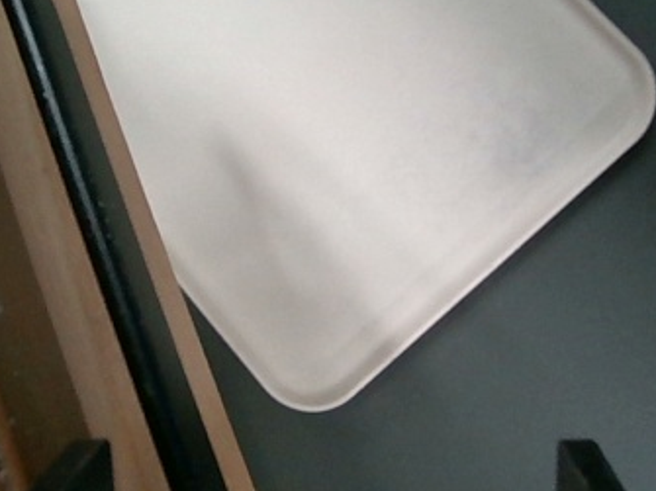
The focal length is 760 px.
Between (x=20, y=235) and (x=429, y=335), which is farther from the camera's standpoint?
(x=429, y=335)

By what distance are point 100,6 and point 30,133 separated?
273 mm

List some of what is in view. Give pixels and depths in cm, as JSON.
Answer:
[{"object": "handle", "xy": [93, 251], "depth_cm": 17.1}]

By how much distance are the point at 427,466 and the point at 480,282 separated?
0.341 ft

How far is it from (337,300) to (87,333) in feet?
0.775

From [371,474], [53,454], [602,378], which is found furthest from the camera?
[371,474]

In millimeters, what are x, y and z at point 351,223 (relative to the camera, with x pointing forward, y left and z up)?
(420, -14, 12)

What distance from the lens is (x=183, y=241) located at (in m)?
0.442

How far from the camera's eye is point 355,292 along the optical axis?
42.0 cm

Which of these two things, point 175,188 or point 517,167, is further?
point 175,188

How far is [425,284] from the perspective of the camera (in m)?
0.412

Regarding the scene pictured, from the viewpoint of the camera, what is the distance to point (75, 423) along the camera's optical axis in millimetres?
180

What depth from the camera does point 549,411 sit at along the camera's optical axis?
39.9cm

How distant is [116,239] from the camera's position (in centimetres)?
17.2

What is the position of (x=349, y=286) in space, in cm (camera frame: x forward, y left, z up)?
(42.1, -1.2, -2.2)

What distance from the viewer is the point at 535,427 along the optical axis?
0.400 metres

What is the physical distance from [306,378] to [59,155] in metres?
0.275

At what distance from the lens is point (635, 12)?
38.3 cm
